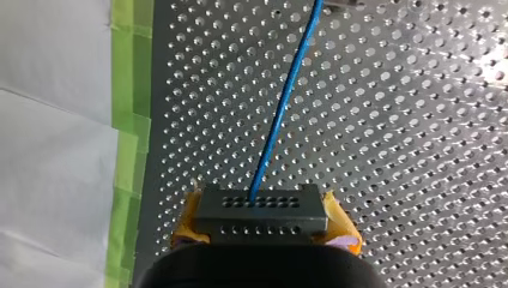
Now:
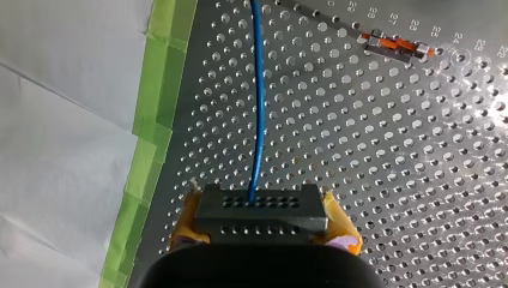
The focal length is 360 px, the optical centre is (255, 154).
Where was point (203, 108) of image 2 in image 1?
[176, 92]
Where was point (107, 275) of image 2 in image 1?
[110, 272]
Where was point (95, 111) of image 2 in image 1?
[72, 111]
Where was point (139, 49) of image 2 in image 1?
[105, 42]
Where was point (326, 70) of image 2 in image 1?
[290, 35]
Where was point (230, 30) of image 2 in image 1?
[190, 9]
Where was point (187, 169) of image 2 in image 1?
[171, 156]
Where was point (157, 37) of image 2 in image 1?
[121, 27]
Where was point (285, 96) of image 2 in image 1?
[255, 68]
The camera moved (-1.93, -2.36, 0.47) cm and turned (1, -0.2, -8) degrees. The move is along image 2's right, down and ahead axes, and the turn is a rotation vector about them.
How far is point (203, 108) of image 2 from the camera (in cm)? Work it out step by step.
Match in image 1: (176, 92)
Lens distortion: small
With the camera's turn undone = (176, 92) rotated by (-1, 0.2, 8) degrees = (186, 88)
Disparity in y = 88 - 108 = -20 px
Pixels from centre = 88 - 154 = -66 px
Depth = (focal length · move down - pixels from centre · move ahead) / disparity = (360 · (-2.36) - (-66) · 0.47) / (-20) = (-849.6 - (-31.02)) / (-20) = -818.58 / (-20) = 40.9 cm
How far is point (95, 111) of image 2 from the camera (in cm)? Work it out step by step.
Match in image 1: (72, 111)
Lens distortion: small
With the camera's turn undone = (72, 111) rotated by (-1, 0.2, 8) degrees = (81, 93)
Disparity in y = 93 - 111 = -18 px
Pixels from centre = 93 - 154 = -61 px
Depth = (focal length · move down - pixels from centre · move ahead) / disparity = (360 · (-2.36) - (-61) · 0.47) / (-18) = (-849.6 - (-28.67)) / (-18) = -820.93 / (-18) = 45.6 cm
